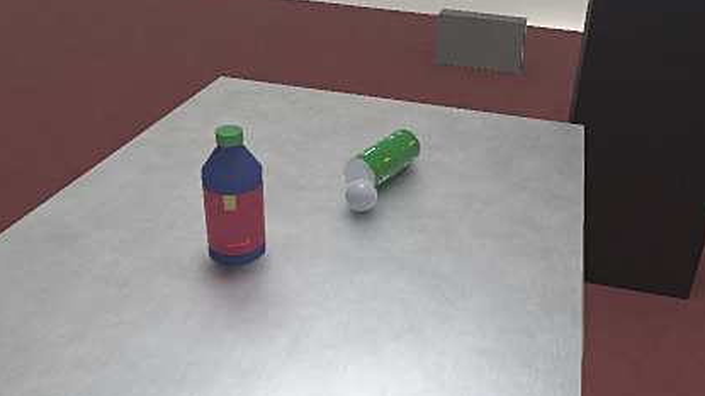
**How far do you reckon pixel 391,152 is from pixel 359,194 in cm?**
11cm

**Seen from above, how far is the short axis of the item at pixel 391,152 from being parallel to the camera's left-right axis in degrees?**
35°

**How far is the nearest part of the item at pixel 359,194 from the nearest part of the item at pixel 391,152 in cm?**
1cm

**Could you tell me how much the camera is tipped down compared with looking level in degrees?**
30°

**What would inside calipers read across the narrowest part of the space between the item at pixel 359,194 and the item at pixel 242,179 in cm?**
12cm

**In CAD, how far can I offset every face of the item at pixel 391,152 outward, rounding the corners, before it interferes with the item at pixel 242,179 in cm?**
16cm

